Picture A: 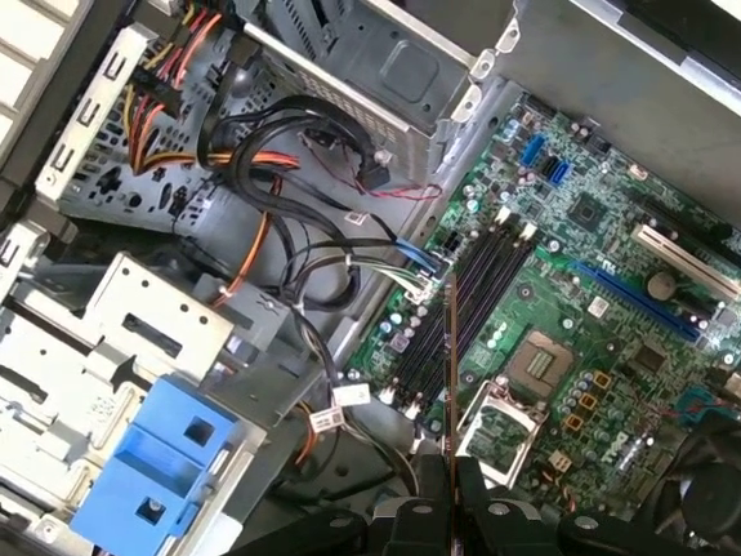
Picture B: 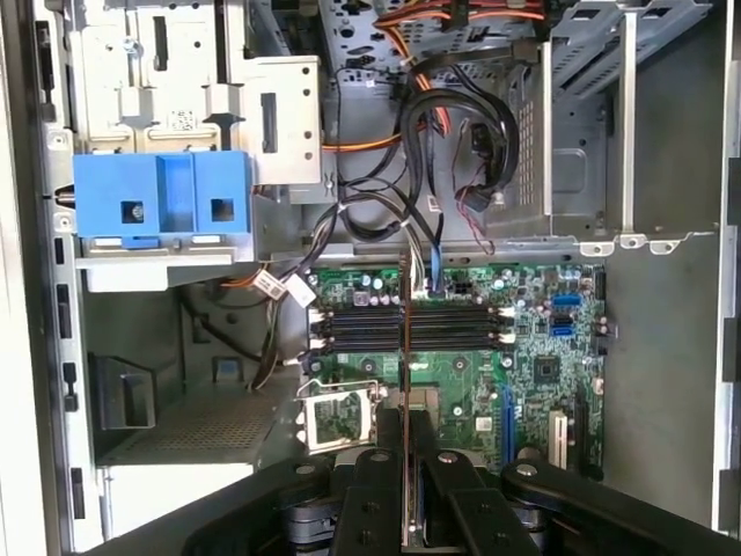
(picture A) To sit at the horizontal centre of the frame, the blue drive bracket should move right.
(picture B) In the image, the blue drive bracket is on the left.
